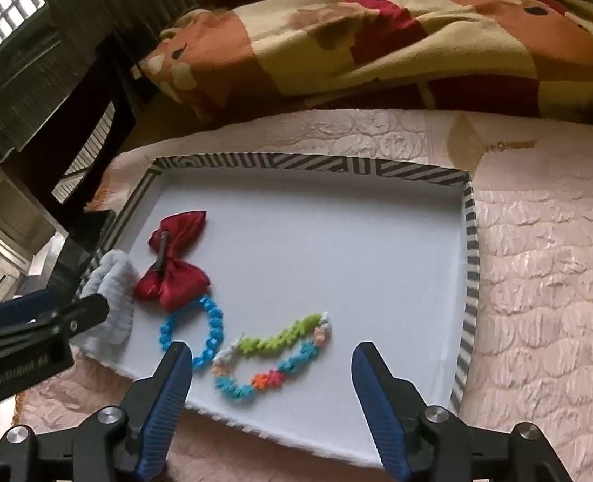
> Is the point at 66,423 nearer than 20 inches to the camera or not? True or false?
True.
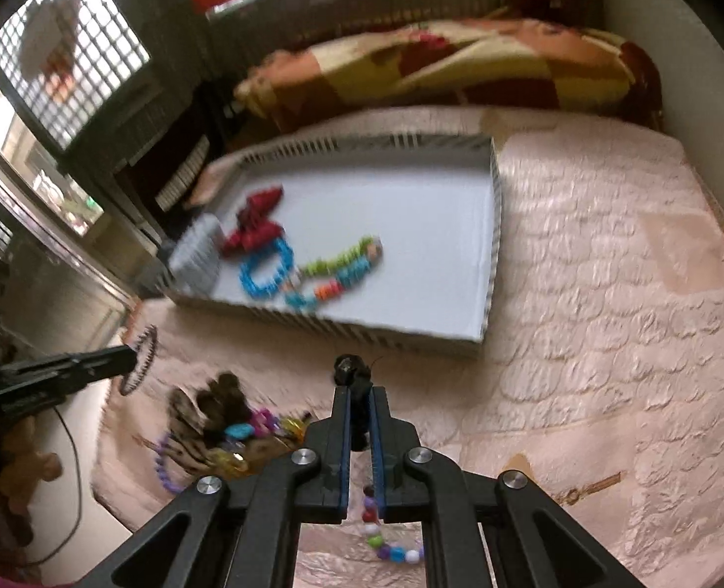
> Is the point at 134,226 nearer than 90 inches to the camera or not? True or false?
True.
